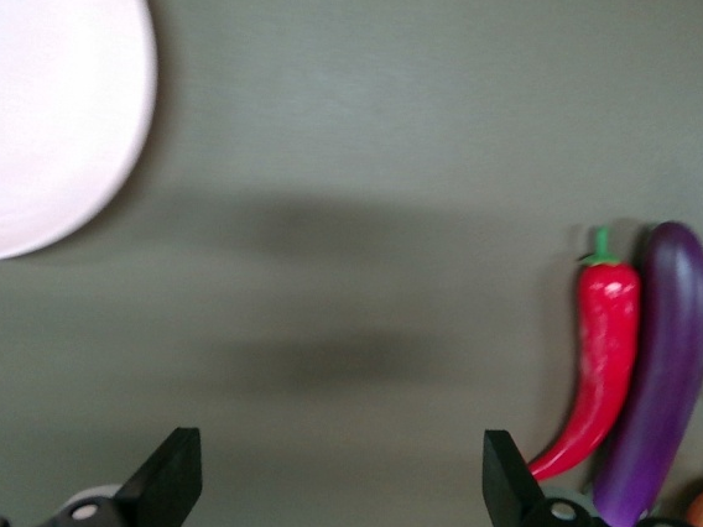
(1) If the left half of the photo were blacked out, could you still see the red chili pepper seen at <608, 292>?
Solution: yes
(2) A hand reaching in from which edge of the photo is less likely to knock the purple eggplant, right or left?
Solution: left
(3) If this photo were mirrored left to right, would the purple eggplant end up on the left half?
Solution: yes
